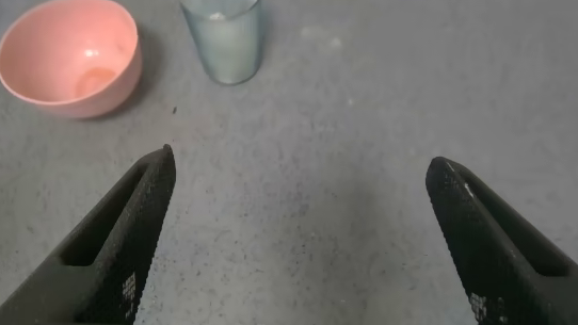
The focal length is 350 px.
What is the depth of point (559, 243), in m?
0.349
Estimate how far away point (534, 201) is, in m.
0.367
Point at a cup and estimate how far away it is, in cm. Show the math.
Pixel: (221, 32)
Edges: (191, 34), (259, 34)
Apparent span = 259 - 191 = 68 px
True span ≈ 7.2 cm
Distance from the camera = focal length * true span / apparent span = 350 * 7.2 / 68 = 37.1 cm
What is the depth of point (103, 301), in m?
0.073
